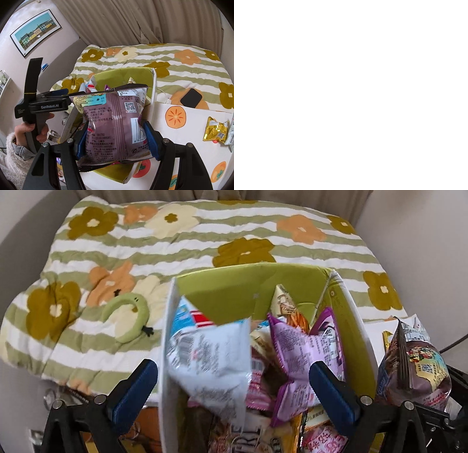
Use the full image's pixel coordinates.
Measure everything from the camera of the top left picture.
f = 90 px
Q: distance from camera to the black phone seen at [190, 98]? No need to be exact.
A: ~430 mm.
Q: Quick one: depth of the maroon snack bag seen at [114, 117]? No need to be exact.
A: ~87 mm.
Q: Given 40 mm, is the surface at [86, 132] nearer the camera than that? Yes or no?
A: No.
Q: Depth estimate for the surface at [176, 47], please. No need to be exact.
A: ~689 mm.
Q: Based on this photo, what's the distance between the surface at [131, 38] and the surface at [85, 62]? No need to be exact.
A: ~732 mm.
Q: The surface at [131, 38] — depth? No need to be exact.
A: ~1062 mm.
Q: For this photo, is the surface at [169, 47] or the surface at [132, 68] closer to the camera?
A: The surface at [132, 68].
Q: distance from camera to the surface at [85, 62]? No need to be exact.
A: ~1010 mm.
